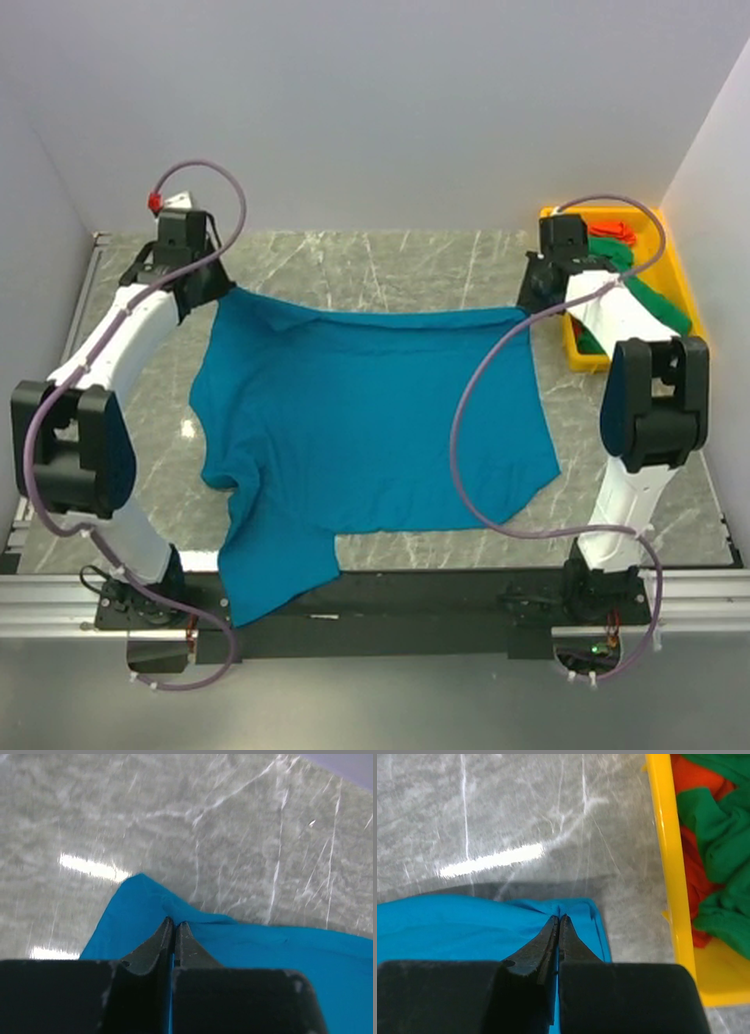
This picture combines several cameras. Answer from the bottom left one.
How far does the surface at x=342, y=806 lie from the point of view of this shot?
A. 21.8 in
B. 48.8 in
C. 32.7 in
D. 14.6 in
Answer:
D
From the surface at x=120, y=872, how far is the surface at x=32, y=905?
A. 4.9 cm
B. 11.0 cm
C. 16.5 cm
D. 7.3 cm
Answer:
B
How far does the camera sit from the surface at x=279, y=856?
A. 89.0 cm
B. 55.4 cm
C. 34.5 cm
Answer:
C
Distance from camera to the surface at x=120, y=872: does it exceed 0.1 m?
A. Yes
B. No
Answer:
A
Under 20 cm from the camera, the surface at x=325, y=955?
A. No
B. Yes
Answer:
A
